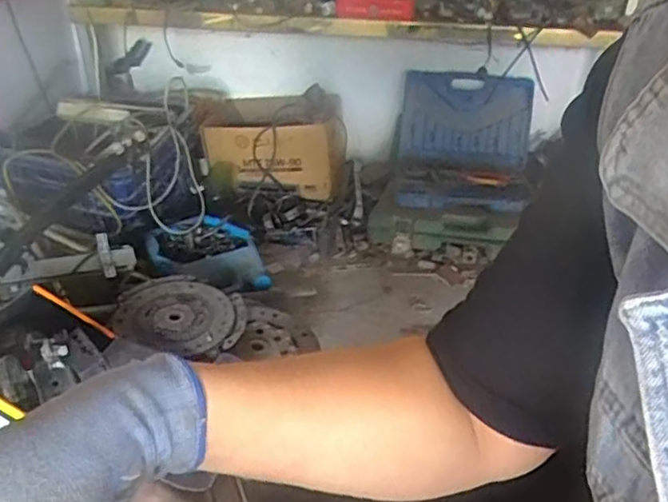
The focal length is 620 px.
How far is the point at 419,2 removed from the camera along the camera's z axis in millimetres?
1558

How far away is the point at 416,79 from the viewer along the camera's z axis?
182.7 cm

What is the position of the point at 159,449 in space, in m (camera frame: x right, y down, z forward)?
(-0.077, 0.088, 0.275)

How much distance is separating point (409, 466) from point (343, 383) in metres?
0.059

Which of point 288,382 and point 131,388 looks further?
point 288,382

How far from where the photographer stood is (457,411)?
1.159ft

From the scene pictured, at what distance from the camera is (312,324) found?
129.0cm

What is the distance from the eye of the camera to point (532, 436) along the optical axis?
13.77 inches

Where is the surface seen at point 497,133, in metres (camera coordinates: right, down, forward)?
(0.474, -0.342, 1.808)

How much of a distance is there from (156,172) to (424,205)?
0.684m

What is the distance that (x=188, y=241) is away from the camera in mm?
1402

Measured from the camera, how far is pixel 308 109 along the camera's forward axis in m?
1.636

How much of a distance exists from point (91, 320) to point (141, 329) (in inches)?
3.18

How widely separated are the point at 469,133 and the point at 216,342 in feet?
3.580

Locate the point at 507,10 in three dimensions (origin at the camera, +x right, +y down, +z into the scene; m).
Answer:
(0.428, -0.591, 1.537)

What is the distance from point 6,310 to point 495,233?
42.48 inches

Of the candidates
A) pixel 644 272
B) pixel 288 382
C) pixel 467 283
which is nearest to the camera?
pixel 644 272

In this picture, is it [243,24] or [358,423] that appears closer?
[358,423]

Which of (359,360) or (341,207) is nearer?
(359,360)

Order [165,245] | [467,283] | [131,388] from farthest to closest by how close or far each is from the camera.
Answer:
[467,283], [165,245], [131,388]

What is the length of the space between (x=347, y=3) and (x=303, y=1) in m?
0.130

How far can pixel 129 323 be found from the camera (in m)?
1.048

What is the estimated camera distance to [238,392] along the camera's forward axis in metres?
0.302
